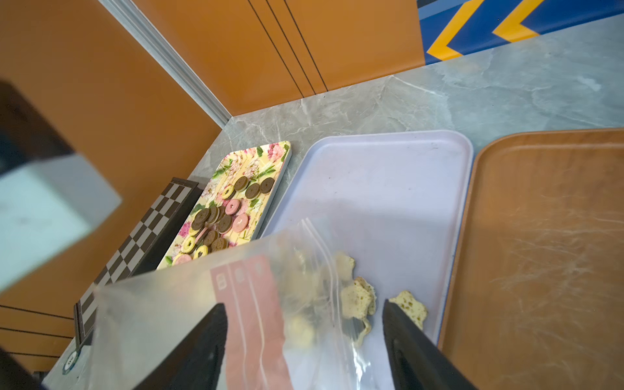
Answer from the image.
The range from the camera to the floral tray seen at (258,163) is 447 millimetres.
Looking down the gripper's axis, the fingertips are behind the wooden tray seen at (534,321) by 32 millimetres.
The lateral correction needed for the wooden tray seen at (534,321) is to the right.
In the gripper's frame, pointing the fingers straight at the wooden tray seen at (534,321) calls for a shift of 151 millimetres to the right and 49 millimetres down.
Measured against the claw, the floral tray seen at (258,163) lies left.
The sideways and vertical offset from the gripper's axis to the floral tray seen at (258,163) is 99 millimetres to the left and 65 millimetres down.
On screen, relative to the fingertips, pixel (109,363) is lower.
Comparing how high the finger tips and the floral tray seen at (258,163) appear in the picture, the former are lower.
